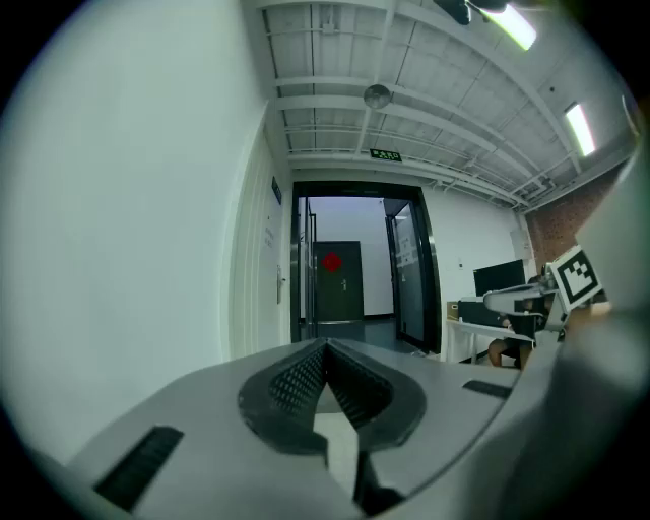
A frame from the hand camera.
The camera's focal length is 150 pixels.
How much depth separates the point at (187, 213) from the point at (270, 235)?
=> About 0.82 m.
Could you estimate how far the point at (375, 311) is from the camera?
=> About 4.33 m.
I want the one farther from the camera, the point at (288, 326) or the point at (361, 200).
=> The point at (361, 200).
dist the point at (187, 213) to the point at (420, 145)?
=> About 2.36 m.
